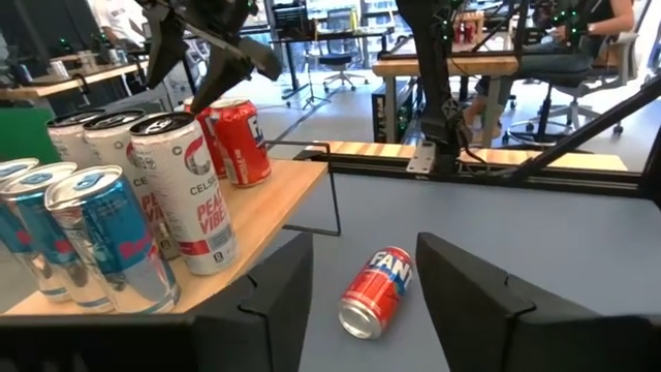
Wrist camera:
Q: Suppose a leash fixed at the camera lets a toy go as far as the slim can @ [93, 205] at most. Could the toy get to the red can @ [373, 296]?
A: no
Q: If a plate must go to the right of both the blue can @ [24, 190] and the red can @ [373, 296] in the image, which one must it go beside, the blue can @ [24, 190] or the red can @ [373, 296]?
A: the red can
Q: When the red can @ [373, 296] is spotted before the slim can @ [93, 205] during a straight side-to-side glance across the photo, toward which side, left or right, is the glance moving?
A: left
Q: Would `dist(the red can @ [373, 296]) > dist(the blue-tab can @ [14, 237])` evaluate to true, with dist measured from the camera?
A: yes
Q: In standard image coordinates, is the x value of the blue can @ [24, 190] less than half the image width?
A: yes
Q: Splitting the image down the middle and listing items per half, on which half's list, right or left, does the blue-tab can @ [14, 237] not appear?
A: right
